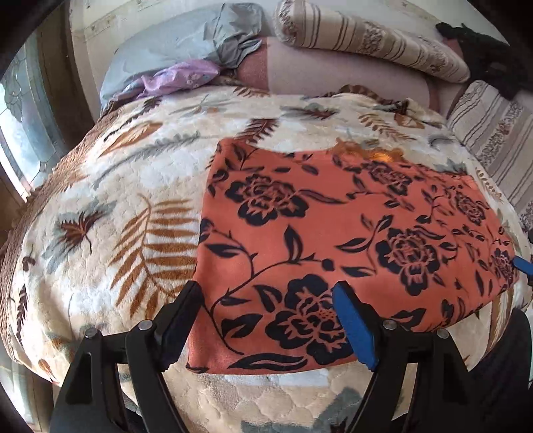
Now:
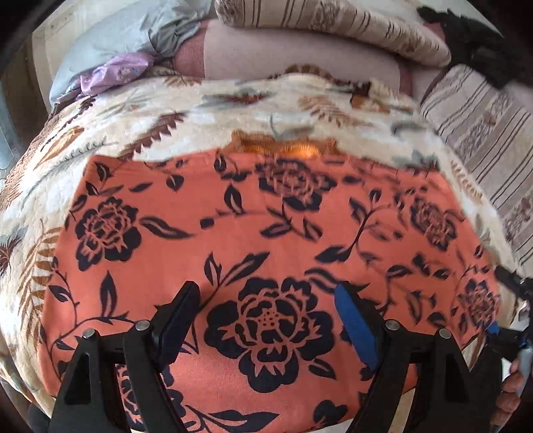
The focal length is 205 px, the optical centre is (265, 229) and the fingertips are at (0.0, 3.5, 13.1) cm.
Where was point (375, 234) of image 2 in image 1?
[440, 211]
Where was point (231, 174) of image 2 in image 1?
[348, 168]
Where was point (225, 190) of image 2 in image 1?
[352, 178]
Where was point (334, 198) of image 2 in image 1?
[413, 188]
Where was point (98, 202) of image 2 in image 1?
[243, 176]
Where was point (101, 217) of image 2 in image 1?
[256, 187]
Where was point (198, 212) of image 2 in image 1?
[341, 189]
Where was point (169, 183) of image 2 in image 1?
[305, 169]
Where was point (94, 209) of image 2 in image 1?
[241, 181]
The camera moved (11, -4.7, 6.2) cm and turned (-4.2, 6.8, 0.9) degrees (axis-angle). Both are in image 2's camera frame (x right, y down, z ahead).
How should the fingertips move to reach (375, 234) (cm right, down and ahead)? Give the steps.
In image 1: (440, 211)
Lens distortion: too large to triangulate
Estimated depth ≈ 15.7 cm
Right of the camera ≈ 9.4 cm
Down from the camera ≈ 0.5 cm
From the fingertips = (right, down, depth) − fingertips = (9.4, 0.5, 15.7) − (0.0, 3.5, 13.1) = (9.4, -3.0, 2.6) cm
Between the fingers? no
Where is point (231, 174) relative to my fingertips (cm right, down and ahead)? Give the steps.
In image 1: (348, 168)
Lens distortion: too large to triangulate
Estimated depth ≈ 18.5 cm
Right of the camera ≈ -3.3 cm
Down from the camera ≈ -5.1 cm
From the fingertips = (right, down, depth) − fingertips = (-3.3, -5.1, 18.5) − (0.0, 3.5, 13.1) = (-3.3, -8.6, 5.4) cm
Between the fingers? no
